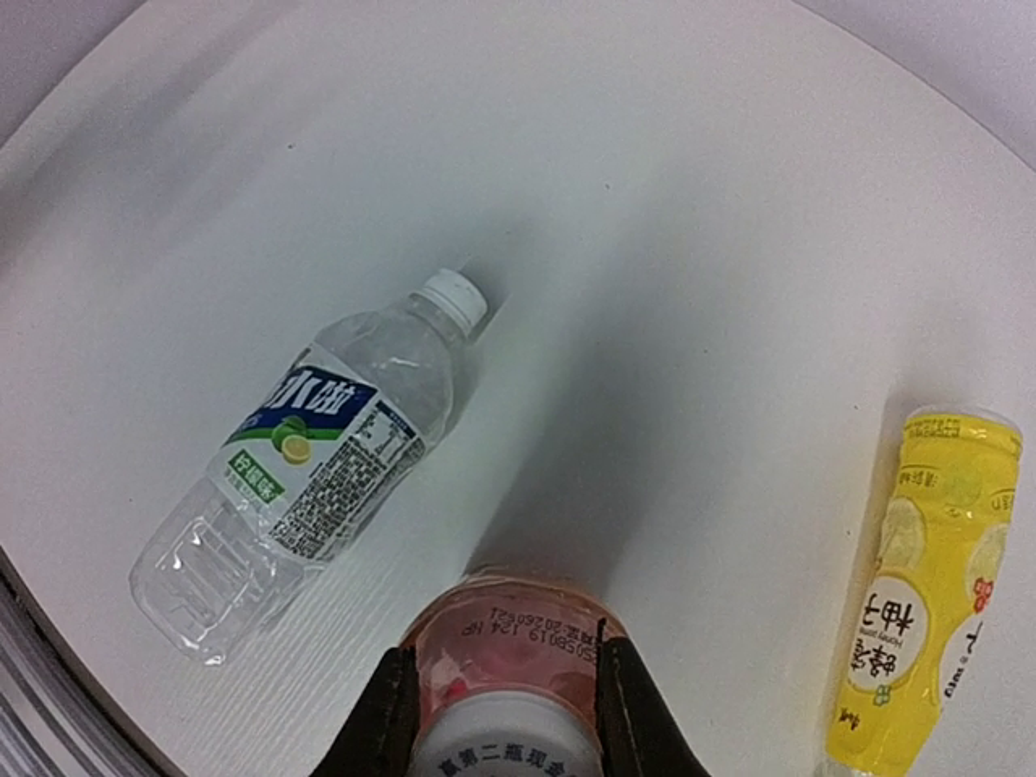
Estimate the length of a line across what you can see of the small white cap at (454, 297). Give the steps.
True size ≈ 2.9 cm
Endpoints: (433, 277), (480, 321)
Apparent size = √((480 − 433)² + (321 − 277)²) = 64 px
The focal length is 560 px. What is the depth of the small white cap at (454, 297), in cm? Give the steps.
Depth = focal length × true size ÷ apparent size = 560 × 2.9 ÷ 64 = 25.4 cm
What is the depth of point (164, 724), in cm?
22.3
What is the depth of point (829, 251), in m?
0.286
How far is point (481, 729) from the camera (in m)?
0.076
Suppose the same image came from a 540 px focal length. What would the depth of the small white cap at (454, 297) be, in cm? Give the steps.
Depth = focal length × true size ÷ apparent size = 540 × 2.9 ÷ 64 = 24.5 cm
